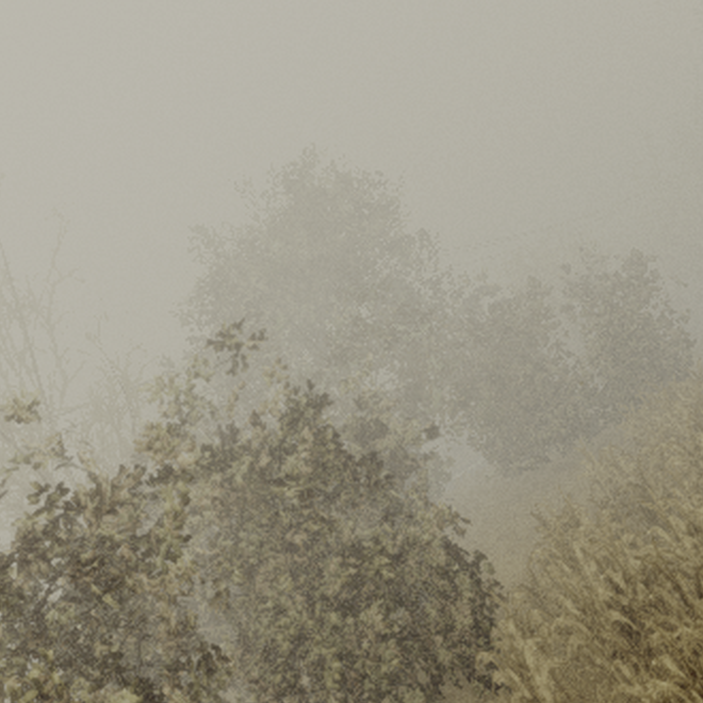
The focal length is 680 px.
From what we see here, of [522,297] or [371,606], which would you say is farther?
[522,297]

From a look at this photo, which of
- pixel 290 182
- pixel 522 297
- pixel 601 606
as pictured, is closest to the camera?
pixel 601 606

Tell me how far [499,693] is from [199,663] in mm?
3992

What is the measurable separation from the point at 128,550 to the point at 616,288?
23885mm

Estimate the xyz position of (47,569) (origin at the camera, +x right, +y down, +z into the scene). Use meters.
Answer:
(-2.87, 2.06, 6.06)

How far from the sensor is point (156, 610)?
35.1 ft

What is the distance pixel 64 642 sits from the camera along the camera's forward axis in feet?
19.8

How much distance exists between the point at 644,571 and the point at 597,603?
61 cm

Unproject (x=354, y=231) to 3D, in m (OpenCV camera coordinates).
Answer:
(-0.08, -3.96, 22.62)

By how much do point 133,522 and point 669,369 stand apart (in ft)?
77.7

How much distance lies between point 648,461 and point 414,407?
7.95 m

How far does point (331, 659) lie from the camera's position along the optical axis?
33.0 feet

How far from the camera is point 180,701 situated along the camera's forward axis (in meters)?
6.33

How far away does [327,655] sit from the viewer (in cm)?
944

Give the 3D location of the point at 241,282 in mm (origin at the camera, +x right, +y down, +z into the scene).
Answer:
(-3976, -2426, 23463)

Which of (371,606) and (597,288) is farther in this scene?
(597,288)

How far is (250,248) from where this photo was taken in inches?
918

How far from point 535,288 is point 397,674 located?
16.4 metres

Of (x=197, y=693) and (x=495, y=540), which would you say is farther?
(x=495, y=540)

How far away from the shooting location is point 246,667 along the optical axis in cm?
1041

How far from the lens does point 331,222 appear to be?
902 inches

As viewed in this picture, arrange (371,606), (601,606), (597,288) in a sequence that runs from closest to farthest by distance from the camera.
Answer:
(601,606), (371,606), (597,288)

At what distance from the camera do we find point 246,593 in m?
11.8
